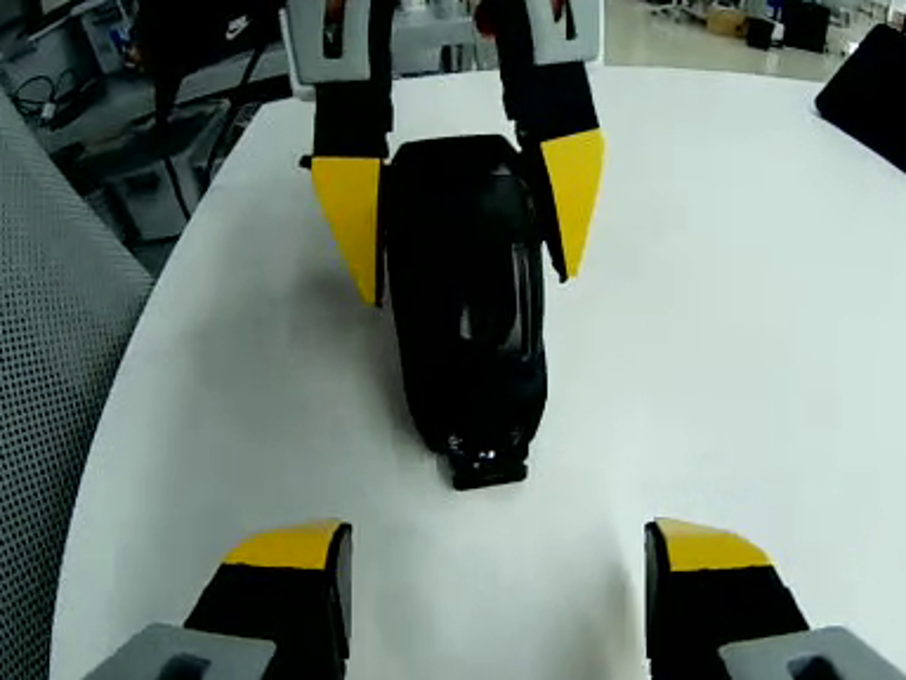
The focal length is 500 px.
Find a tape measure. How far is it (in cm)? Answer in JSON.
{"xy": [463, 305], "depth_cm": 13.0}
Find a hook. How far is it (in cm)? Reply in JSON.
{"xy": [484, 463], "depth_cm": 14.7}
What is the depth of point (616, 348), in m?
0.198
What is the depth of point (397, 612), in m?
0.122
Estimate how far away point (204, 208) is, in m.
0.297
